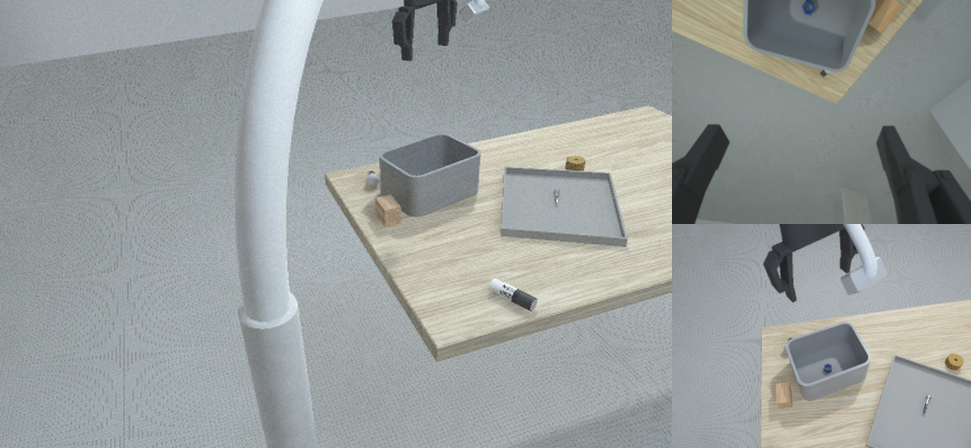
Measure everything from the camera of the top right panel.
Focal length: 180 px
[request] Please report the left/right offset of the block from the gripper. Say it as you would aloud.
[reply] right: five inches
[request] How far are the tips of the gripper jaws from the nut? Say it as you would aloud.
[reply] ten inches
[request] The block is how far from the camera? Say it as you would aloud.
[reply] eleven inches
